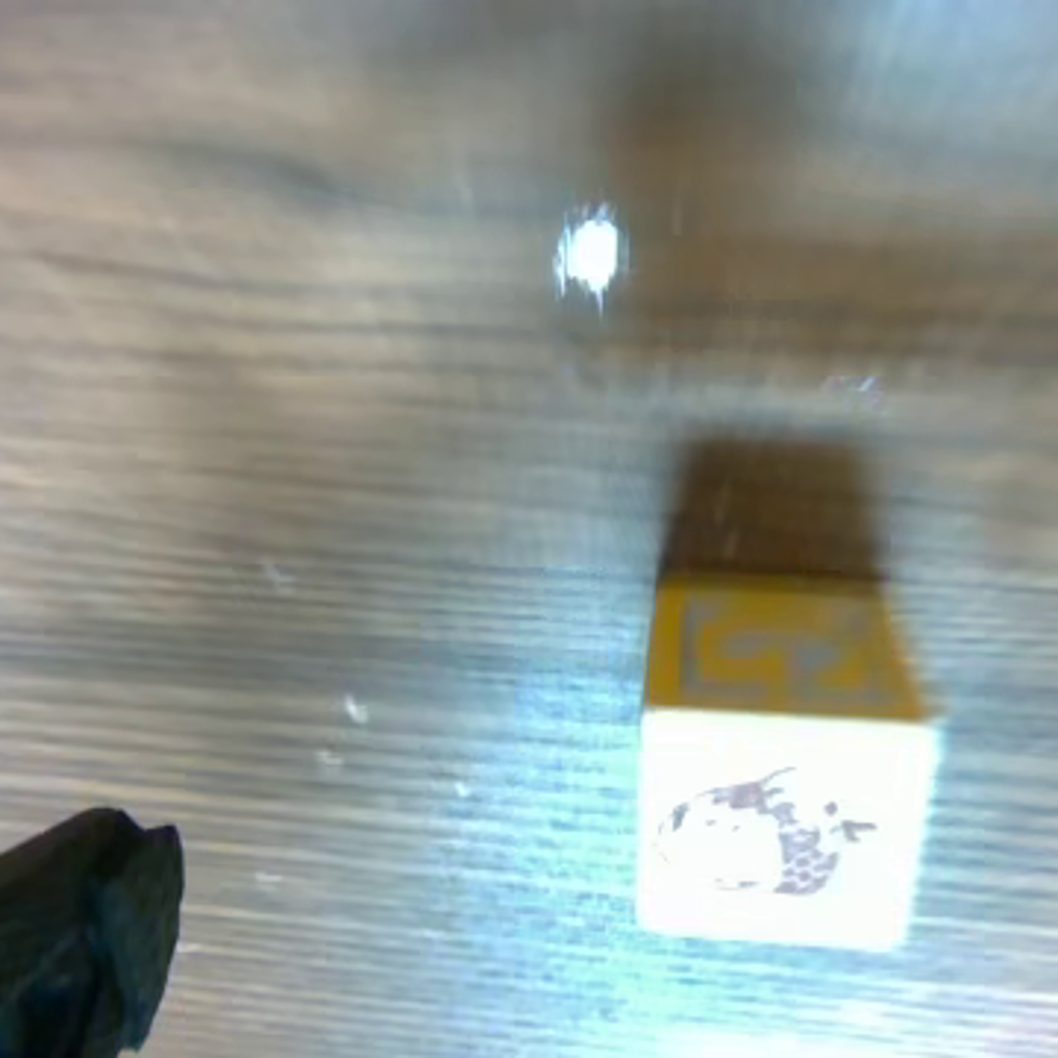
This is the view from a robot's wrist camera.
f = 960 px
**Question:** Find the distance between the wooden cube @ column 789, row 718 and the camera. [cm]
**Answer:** approx. 10.0 centimetres

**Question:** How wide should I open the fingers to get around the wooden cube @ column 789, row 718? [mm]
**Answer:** approx. 31 millimetres

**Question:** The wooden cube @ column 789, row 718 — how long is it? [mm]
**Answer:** approx. 44 millimetres

